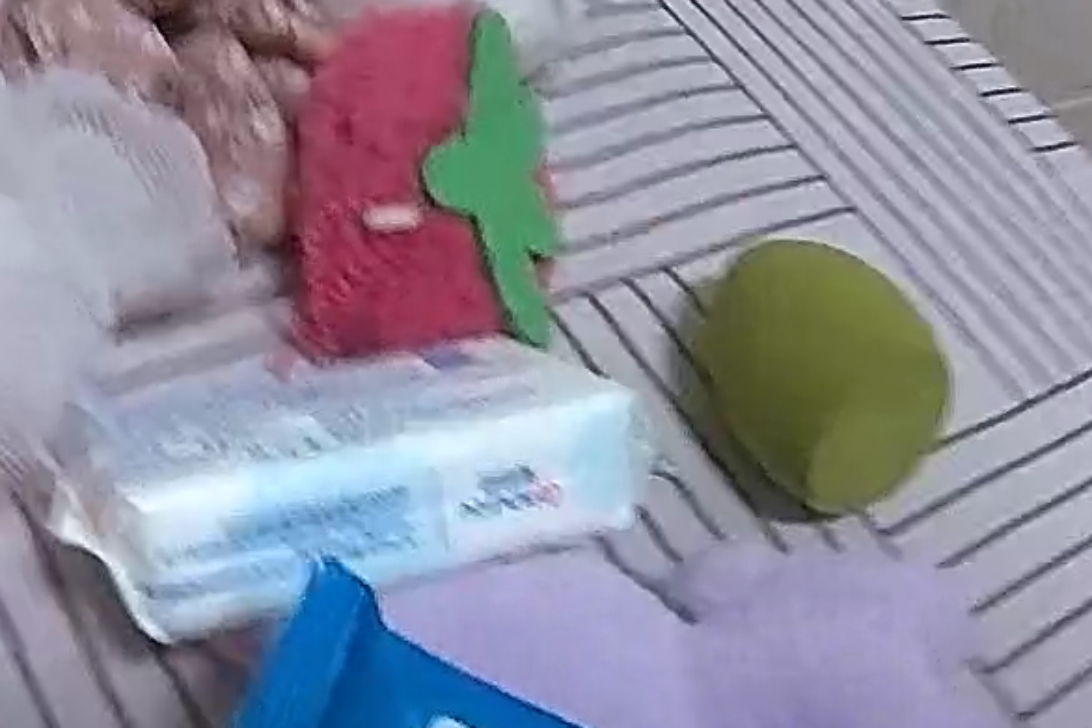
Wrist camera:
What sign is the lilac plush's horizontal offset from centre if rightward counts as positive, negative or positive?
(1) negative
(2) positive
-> 2
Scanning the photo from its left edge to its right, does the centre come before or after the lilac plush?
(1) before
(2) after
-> 1
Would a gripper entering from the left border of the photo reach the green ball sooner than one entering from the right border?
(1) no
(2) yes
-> 1
